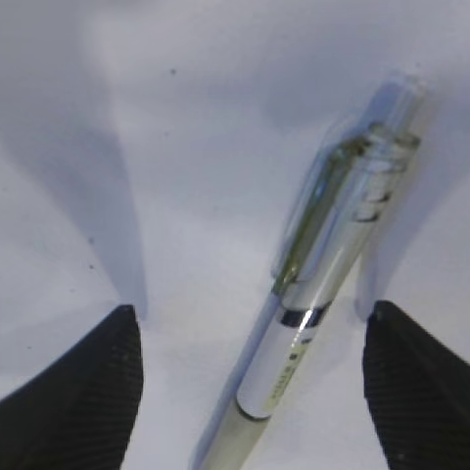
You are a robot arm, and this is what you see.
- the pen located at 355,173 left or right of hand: right
